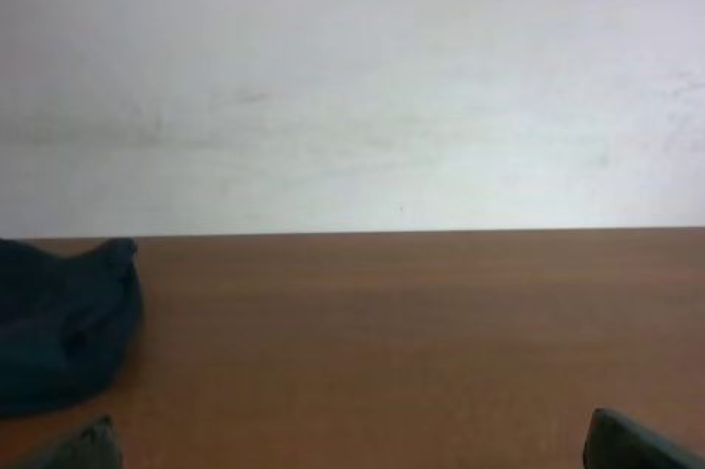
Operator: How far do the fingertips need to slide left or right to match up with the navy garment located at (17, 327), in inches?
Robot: Taken left-right from the claw, the navy garment located at (17, 327) is located 8.8 inches left.
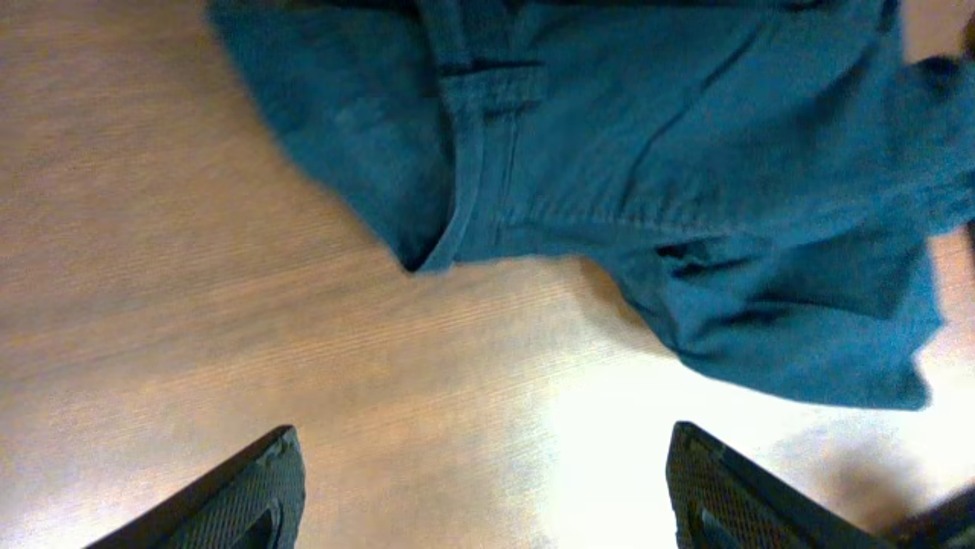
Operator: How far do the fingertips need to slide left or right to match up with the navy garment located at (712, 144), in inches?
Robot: Taken left-right from the claw, the navy garment located at (712, 144) is located 3.9 inches right.
